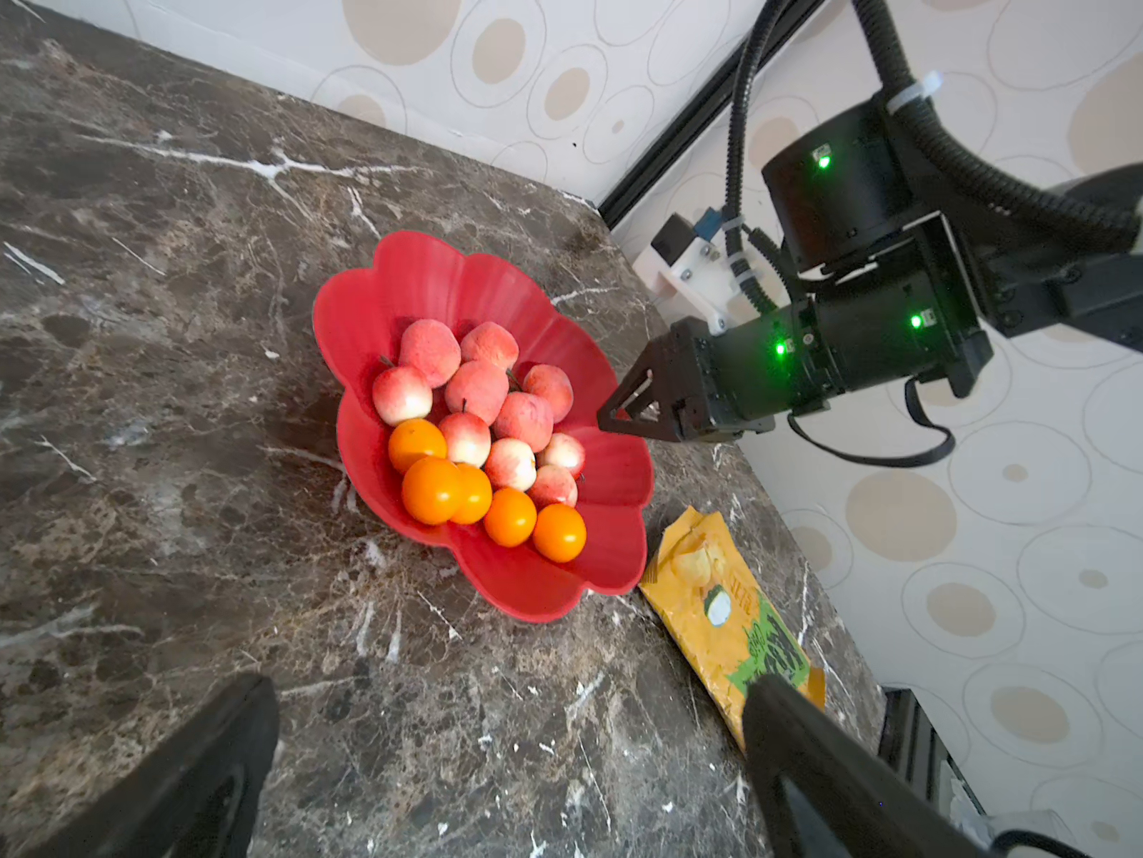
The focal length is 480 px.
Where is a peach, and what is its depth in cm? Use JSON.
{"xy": [431, 352], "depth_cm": 30.3}
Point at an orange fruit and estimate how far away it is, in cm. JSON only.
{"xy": [560, 528], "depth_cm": 29.6}
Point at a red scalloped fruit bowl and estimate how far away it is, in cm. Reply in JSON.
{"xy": [422, 281], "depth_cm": 32.9}
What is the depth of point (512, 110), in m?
0.54
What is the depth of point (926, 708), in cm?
58.6
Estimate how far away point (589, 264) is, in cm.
60.5
